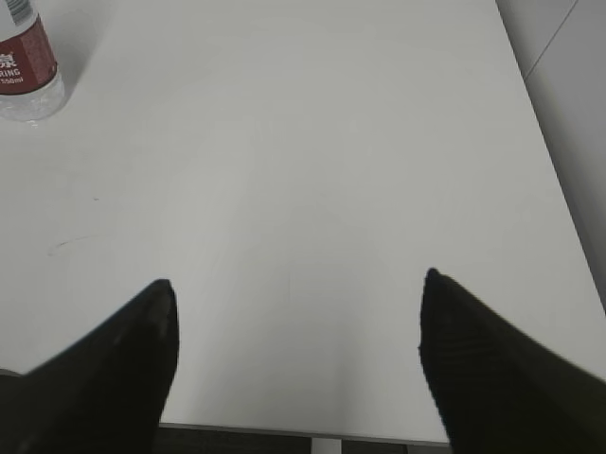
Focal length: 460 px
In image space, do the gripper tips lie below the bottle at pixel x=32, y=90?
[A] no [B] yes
[B] yes
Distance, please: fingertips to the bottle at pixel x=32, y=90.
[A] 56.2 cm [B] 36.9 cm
[B] 36.9 cm
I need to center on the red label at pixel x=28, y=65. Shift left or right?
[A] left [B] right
[A] left
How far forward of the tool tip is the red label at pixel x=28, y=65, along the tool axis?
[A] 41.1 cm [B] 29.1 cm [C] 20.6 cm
[B] 29.1 cm
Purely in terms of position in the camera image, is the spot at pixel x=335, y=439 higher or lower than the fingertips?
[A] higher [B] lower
[B] lower
